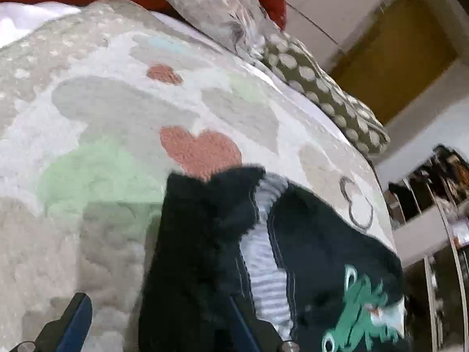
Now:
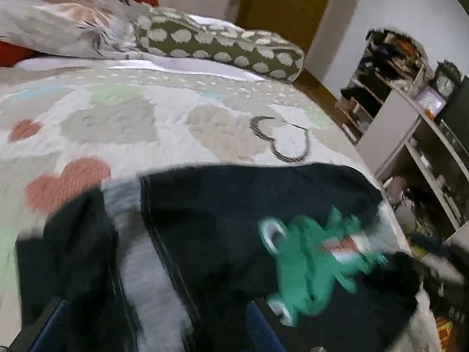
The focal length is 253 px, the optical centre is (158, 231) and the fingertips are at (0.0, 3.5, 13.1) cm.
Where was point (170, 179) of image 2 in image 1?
[301, 196]
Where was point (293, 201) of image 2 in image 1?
[360, 259]
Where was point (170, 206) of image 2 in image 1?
[290, 217]
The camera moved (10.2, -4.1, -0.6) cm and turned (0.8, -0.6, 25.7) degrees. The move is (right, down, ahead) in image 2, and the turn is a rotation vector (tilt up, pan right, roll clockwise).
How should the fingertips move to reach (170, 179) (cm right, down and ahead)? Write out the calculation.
Same point in image 1: (301, 196)
Lens distortion: too large to triangulate
Depth ≈ 22.1 cm
Right of the camera = (x - centre x) * depth / focal length = (170 - 158) * 22.1 / 253 = 1.0 cm
Down from the camera = (y - centre y) * depth / focal length = (179 - 231) * 22.1 / 253 = -4.5 cm
Offset = (right, down, depth) - fingertips = (1.0, -4.5, 22.1) - (0.0, 3.5, 13.1) = (1.0, -8.0, 9.0) cm
Between the fingers? no
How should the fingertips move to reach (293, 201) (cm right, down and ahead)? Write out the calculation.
Same point in image 1: (360, 259)
Lens distortion: too large to triangulate
Depth ≈ 24.6 cm
Right of the camera ≈ 14.7 cm
Down from the camera ≈ -3.3 cm
Offset = (right, down, depth) - fingertips = (14.7, -3.3, 24.6) - (0.0, 3.5, 13.1) = (14.7, -6.8, 11.5) cm
Between the fingers? no
